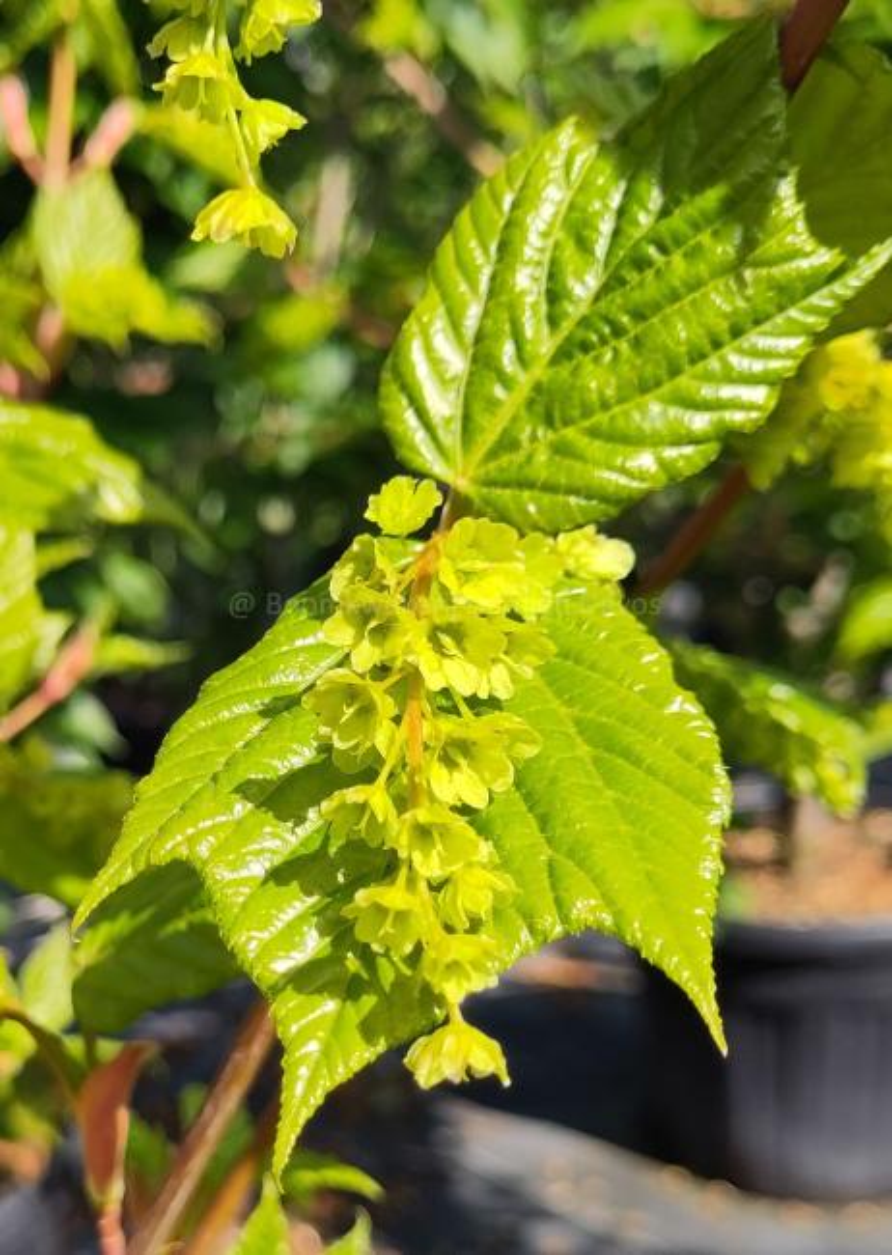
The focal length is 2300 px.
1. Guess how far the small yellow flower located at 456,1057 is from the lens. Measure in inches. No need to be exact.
9 in
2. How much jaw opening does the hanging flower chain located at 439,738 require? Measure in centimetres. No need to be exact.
2 cm
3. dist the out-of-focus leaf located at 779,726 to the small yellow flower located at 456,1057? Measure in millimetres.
137 mm
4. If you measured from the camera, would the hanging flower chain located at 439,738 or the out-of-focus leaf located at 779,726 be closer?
the hanging flower chain
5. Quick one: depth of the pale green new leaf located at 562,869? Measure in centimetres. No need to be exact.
23 cm
